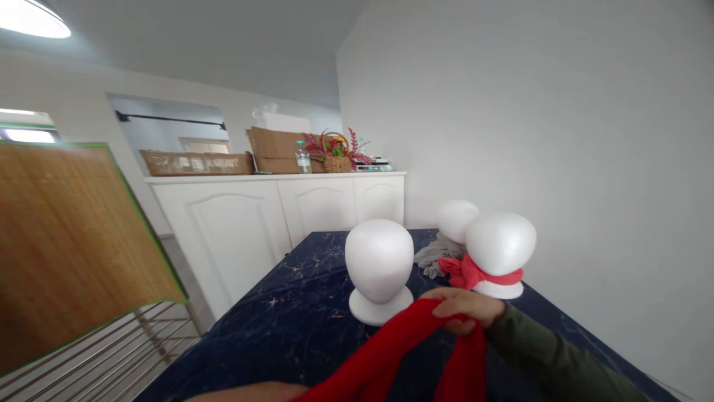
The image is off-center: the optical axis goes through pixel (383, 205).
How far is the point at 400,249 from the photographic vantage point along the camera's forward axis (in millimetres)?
368

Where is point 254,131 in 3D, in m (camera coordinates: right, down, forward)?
(-0.604, -0.463, 0.822)

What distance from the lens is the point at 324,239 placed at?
90.8 cm

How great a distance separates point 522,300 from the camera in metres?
0.46

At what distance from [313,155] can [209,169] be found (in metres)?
0.47

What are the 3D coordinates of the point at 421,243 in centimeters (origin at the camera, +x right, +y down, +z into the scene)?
(17.4, 22.9, 81.4)

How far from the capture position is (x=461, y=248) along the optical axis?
0.61 metres

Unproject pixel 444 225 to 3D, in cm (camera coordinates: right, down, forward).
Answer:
(23.0, 9.4, 66.0)

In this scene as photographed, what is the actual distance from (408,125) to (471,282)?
6.984ft

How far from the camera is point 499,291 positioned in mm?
470

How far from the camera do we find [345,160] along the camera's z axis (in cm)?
94.7

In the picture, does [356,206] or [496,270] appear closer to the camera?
[496,270]

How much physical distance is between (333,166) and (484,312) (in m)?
0.95

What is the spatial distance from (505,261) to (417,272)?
270 millimetres

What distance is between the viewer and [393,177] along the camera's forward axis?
1211 millimetres

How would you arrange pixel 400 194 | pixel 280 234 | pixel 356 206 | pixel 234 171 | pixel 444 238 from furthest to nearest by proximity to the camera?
pixel 400 194 > pixel 356 206 > pixel 280 234 > pixel 234 171 > pixel 444 238

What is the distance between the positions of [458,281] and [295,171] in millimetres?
965

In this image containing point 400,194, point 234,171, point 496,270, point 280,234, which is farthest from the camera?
point 400,194

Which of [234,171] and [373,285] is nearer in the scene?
[373,285]

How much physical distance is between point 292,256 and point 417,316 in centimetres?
65.4

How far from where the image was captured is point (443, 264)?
55.9 centimetres

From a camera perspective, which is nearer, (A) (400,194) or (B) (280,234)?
(B) (280,234)

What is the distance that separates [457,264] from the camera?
0.51 meters
